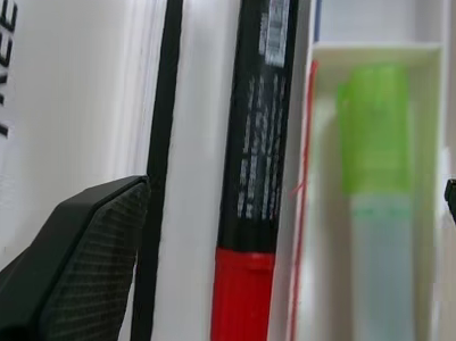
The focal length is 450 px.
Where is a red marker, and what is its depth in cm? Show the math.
Pixel: (257, 156)
Opposite edges: (227, 152), (284, 157)
Apparent size = sqrt((284 - 227)**2 + (157 - 152)**2) = 57 px
True size ~ 1.8 cm
Distance from the camera = focal length * true size / apparent size = 450 * 1.8 / 57 = 14.2 cm
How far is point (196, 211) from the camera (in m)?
0.152
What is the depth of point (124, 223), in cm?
8.7
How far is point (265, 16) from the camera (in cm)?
14.4
